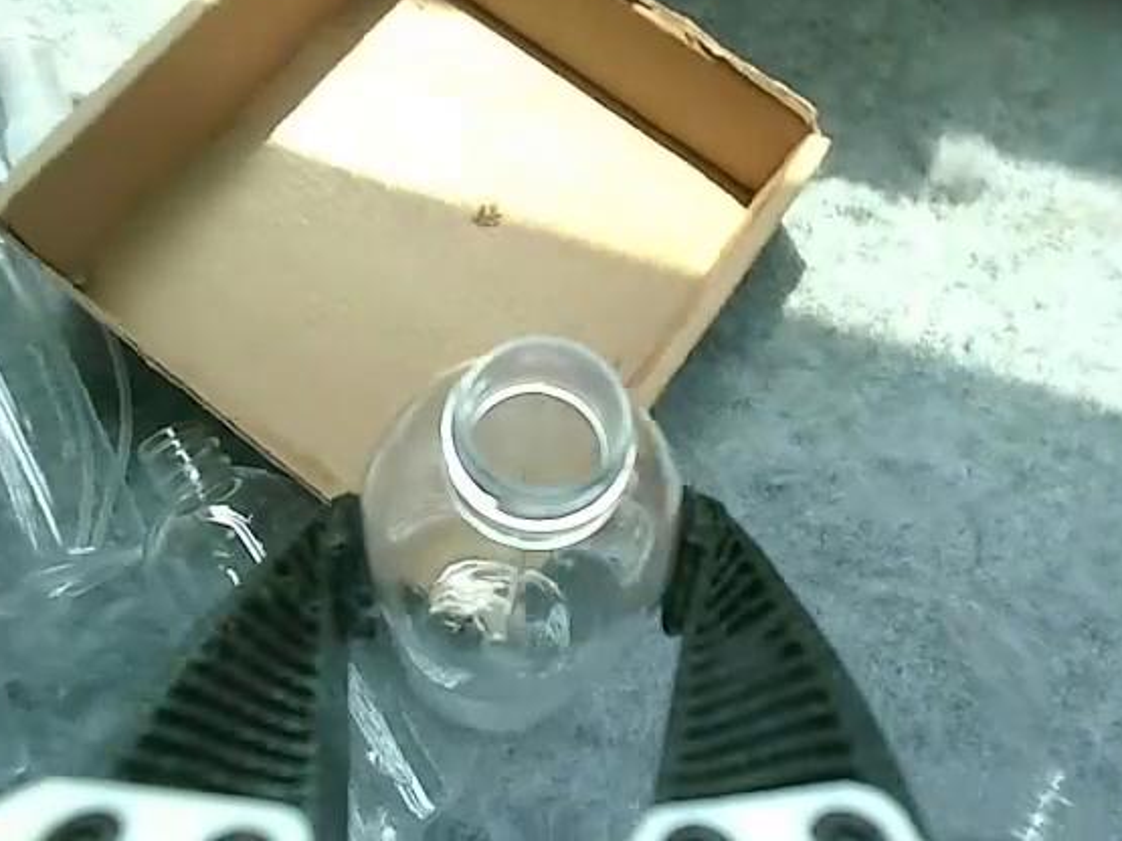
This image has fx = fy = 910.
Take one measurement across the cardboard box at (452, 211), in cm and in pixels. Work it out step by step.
Real size: about 15.9 cm
Opposite edges: (191, 6), (666, 380)
Size in pixels = sqrt((666 - 191)^2 + (380 - 6)^2) = 605 px
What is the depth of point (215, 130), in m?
0.272
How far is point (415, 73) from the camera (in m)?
0.283
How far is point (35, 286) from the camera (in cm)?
25.8
